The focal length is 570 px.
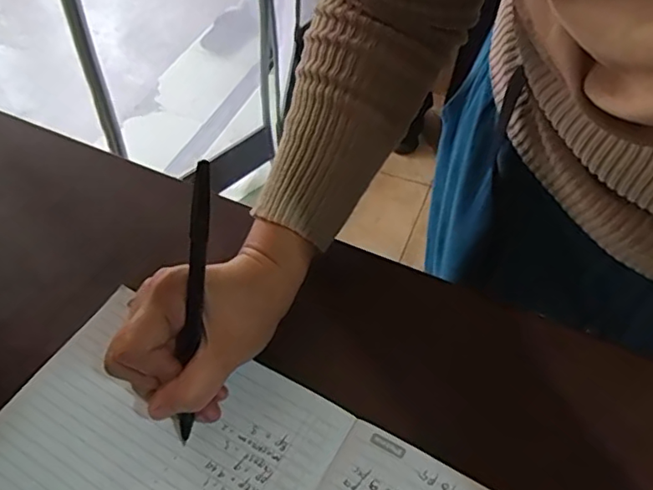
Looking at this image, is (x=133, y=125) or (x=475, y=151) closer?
(x=475, y=151)

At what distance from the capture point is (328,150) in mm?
342

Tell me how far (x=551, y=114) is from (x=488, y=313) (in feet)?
0.422

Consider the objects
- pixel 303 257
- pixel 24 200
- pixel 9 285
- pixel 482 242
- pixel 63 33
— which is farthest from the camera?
pixel 63 33

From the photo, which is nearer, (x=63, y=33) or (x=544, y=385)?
(x=544, y=385)

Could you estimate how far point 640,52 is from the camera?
147mm

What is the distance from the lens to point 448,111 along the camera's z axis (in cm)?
50.5

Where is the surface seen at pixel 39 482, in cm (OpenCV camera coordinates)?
(-15.2, 12.6, 30.2)

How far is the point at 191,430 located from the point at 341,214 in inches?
6.13

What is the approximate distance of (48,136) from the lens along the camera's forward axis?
1.535ft

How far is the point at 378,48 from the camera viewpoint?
1.107ft

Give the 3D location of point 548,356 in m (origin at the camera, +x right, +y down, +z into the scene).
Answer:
(0.138, 0.069, 0.356)

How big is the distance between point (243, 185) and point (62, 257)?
1.061 m

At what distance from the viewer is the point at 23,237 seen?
0.400 metres

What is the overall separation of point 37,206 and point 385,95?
264 mm

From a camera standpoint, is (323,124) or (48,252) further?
(48,252)

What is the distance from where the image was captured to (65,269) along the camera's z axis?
0.391 m

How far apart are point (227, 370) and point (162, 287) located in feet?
0.182

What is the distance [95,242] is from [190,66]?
147.5 cm

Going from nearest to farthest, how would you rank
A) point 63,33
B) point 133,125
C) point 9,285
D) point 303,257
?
point 303,257 → point 9,285 → point 133,125 → point 63,33

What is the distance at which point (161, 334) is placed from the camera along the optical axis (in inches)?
11.21

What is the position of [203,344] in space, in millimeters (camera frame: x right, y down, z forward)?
(-64, 52, 297)

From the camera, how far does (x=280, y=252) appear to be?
336mm
